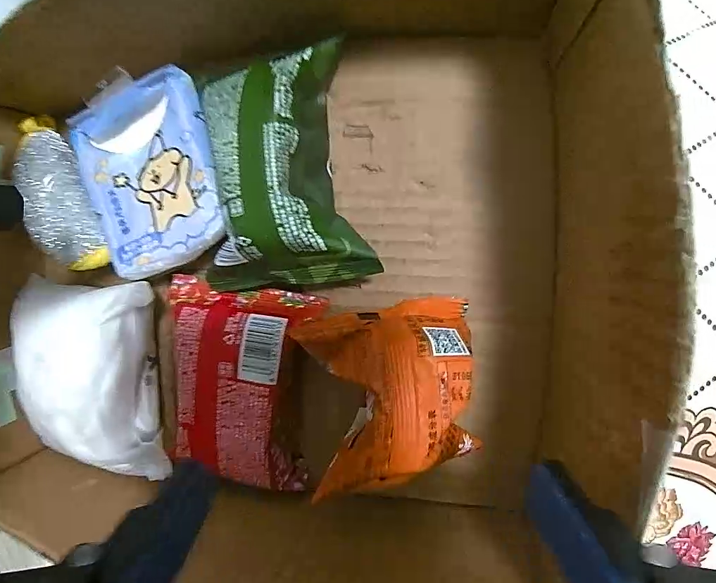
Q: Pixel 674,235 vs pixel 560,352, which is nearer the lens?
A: pixel 674,235
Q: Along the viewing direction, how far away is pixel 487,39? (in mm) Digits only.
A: 178
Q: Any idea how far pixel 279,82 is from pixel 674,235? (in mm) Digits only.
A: 146
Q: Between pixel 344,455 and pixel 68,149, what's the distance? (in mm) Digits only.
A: 242
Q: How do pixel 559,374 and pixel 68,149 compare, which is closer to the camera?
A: pixel 559,374
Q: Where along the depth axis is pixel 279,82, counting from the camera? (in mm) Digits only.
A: 157
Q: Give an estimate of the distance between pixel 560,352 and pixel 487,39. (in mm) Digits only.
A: 151
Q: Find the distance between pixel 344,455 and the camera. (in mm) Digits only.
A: 161
